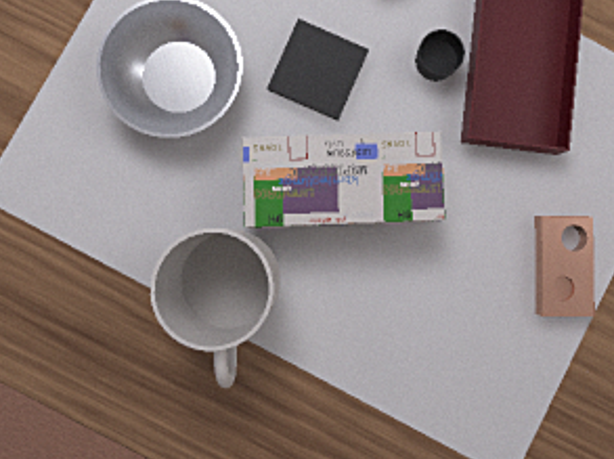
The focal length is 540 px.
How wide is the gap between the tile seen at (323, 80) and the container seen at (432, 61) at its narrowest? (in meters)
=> 0.044
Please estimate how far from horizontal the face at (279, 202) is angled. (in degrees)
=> 0
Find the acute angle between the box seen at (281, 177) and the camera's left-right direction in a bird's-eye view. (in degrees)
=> 2
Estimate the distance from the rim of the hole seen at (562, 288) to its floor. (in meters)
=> 0.005
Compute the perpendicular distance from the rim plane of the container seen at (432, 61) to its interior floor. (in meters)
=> 0.019
